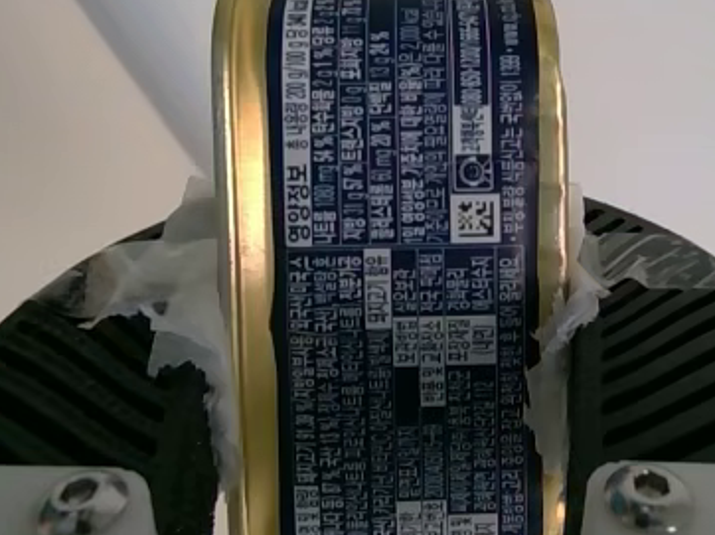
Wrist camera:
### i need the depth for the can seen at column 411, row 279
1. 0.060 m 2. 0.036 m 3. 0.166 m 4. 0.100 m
4. 0.100 m

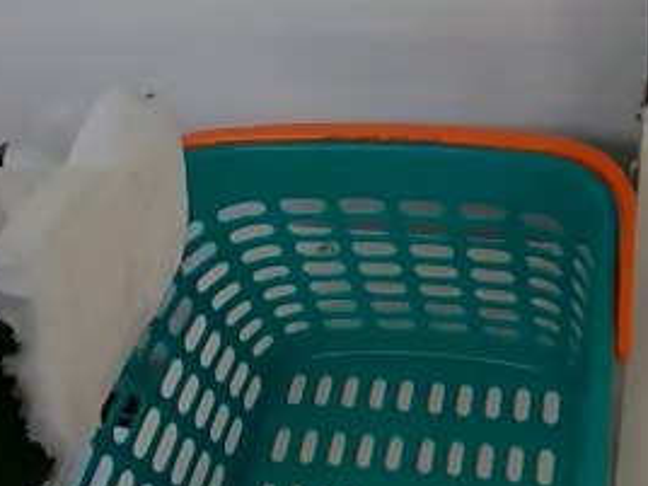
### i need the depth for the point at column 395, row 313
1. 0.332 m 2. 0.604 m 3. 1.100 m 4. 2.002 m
2. 0.604 m

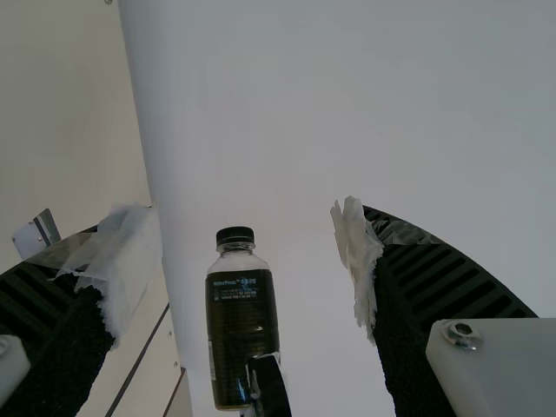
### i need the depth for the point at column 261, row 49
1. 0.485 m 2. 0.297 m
1. 0.485 m

